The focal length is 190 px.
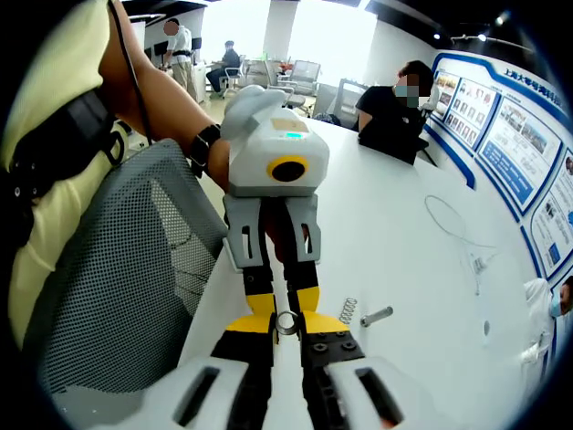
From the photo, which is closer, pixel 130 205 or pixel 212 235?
pixel 130 205

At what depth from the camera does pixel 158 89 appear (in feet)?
0.55

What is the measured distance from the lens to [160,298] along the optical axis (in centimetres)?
18.0

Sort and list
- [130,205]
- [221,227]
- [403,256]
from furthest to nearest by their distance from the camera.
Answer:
[403,256] > [221,227] > [130,205]

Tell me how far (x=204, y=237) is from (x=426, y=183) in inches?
25.93

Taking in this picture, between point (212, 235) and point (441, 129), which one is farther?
point (441, 129)

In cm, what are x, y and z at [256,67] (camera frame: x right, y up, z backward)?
(-63.9, 318.2, -319.9)

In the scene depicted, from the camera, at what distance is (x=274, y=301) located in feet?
0.46

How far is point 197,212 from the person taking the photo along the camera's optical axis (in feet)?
0.77

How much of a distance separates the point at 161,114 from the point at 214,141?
97mm

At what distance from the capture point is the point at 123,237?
14.1 cm

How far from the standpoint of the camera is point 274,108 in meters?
0.13

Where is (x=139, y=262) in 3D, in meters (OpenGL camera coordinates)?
(-0.159, -0.049, -0.158)

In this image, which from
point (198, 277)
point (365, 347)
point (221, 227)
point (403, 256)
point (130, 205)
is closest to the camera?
point (130, 205)

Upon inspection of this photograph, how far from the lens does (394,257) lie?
0.30m

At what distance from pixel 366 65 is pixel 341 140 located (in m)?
3.83

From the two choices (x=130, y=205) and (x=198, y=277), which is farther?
(x=198, y=277)

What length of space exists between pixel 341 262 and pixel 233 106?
251mm

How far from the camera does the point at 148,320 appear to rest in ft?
0.51

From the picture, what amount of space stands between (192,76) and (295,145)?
378.0cm

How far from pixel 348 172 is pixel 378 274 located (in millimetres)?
270

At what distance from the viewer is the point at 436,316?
222mm

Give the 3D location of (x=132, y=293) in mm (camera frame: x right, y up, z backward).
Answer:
(-165, -82, -143)
